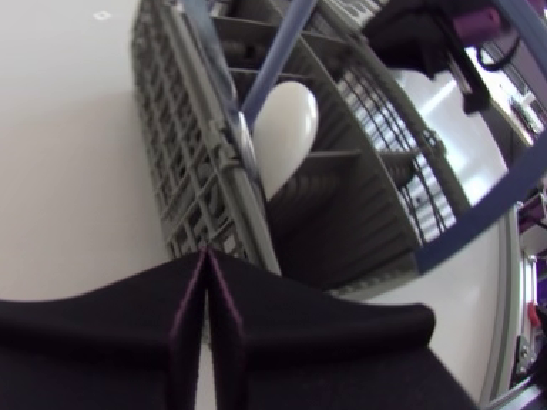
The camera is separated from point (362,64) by 8.8 in.
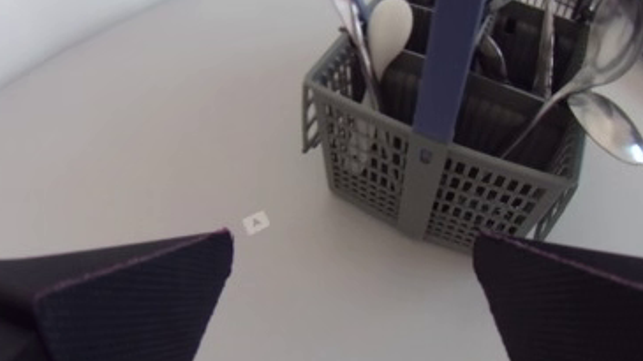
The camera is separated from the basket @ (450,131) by 6.9 in.
